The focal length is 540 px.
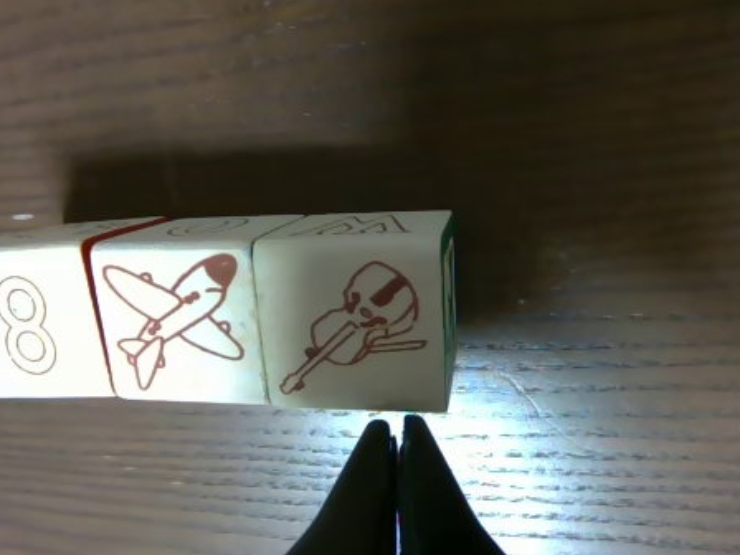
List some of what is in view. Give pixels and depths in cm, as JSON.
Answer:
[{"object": "violin", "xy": [351, 309], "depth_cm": 8.5}, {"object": "airplane", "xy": [177, 317], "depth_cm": 9.2}]

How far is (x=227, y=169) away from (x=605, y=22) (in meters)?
0.080

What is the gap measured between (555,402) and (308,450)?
0.059m

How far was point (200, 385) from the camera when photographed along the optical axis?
3.73 inches

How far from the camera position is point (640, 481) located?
0.114 metres

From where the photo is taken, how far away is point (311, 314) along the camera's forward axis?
8.7 cm

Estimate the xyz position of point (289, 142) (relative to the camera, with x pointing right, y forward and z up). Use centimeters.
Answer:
(-1.7, 11.2, 2.8)

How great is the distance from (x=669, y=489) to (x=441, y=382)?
66 millimetres

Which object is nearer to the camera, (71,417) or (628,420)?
(628,420)

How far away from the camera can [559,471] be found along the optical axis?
0.384 feet

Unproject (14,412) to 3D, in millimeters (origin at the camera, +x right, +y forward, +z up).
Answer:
(-95, 146, -36)

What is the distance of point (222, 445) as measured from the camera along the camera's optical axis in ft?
0.441

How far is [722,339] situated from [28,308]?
0.430 ft

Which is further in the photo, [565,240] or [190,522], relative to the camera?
[190,522]

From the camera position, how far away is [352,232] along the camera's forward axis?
8.9 centimetres

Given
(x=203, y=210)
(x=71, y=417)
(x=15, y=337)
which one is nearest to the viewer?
(x=15, y=337)

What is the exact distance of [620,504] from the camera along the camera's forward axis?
0.380 ft

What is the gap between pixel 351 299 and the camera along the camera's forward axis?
8.5 cm
